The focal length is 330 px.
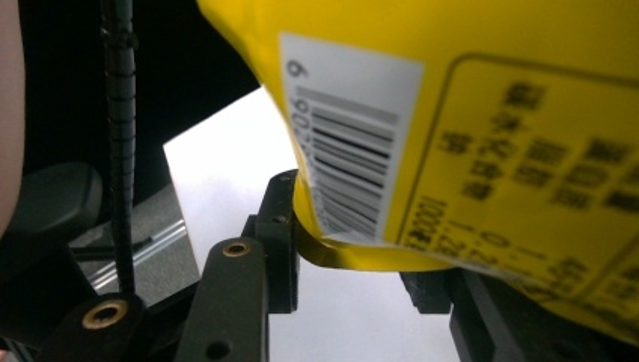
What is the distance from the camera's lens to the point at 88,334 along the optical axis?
55 millimetres

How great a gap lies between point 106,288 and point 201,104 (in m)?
0.75

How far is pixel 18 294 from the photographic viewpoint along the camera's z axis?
0.794ft

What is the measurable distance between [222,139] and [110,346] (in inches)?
12.56

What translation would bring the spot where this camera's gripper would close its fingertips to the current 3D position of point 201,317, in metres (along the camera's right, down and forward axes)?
(-0.028, 0.016, -0.058)

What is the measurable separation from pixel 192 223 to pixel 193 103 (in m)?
0.75

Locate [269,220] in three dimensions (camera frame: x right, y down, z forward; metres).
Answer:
(-0.012, 0.010, 0.082)

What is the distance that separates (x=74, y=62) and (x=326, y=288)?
0.86 metres

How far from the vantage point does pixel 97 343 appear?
0.05m

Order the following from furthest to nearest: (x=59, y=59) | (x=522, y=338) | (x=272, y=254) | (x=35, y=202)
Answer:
(x=59, y=59) → (x=35, y=202) → (x=272, y=254) → (x=522, y=338)

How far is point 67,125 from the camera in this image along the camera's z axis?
0.84 meters

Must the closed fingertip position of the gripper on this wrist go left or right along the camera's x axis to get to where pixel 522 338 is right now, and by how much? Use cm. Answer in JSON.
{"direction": "right", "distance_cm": 2.3}

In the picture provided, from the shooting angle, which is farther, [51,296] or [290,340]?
[51,296]

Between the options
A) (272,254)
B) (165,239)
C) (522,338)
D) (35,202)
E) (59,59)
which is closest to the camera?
(522,338)

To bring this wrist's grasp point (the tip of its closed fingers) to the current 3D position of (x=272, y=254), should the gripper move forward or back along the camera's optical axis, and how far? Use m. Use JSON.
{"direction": "back", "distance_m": 0.034}

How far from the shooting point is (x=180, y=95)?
3.022 feet

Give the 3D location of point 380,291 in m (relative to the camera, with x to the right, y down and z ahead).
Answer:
(0.038, 0.068, 0.201)

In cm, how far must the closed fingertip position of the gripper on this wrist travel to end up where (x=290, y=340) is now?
13.0

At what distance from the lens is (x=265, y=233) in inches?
3.14

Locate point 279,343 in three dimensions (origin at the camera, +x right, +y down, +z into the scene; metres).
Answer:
(-0.024, 0.100, 0.201)

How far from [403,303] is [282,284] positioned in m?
0.14

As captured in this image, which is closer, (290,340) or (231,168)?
(290,340)

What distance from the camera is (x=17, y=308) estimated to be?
244mm

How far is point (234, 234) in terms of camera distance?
10.54 inches

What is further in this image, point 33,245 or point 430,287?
point 33,245

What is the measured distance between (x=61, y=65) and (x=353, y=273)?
2.884ft

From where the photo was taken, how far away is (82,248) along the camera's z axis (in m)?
1.17
